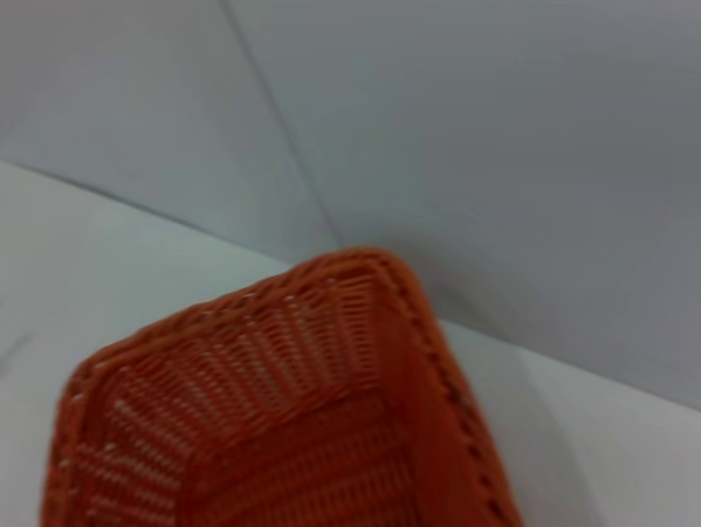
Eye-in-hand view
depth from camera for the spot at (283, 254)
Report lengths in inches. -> Estimated at 22.0 in.
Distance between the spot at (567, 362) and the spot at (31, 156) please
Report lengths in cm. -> About 58.6 cm apart.
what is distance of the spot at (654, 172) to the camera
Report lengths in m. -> Close to 0.271 m.
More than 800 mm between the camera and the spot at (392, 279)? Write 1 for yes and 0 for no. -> 0
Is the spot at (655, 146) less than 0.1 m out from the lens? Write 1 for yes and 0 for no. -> 0
